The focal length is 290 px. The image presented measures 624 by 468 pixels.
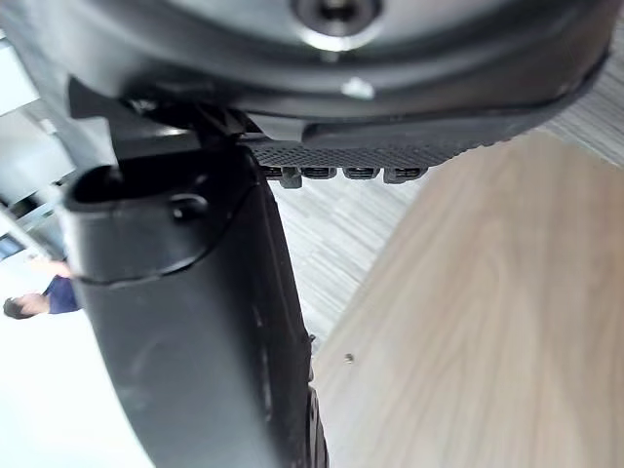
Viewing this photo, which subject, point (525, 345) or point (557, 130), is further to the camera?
point (557, 130)

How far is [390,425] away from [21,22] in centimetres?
27.6

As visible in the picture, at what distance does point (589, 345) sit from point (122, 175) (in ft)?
1.295

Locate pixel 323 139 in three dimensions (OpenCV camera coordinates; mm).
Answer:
(1, -21, 62)

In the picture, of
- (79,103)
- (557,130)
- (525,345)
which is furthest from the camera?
(557,130)

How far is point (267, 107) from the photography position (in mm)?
50

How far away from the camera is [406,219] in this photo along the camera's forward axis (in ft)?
1.155

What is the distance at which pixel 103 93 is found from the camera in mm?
48

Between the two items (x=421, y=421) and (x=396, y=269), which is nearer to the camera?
(x=421, y=421)

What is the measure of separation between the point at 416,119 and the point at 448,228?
32.8cm

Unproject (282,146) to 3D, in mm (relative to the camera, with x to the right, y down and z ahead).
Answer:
(-8, -22, 68)

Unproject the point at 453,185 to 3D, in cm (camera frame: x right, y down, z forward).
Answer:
(18.3, -7.2, 39.7)

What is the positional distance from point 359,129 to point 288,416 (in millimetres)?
64

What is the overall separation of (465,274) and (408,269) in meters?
0.063

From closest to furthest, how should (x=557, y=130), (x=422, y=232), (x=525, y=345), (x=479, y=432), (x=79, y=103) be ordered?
(x=79, y=103)
(x=479, y=432)
(x=525, y=345)
(x=422, y=232)
(x=557, y=130)

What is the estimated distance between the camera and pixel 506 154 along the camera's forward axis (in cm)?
45.0

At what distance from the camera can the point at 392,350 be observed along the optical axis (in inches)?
10.28

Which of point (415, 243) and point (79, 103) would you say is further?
point (415, 243)

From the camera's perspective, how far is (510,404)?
0.245m

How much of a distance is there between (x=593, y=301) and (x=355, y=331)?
0.266 meters

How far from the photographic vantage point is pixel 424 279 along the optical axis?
1.009 ft

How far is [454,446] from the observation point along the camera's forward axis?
22.4 centimetres

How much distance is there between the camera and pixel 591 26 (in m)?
0.042
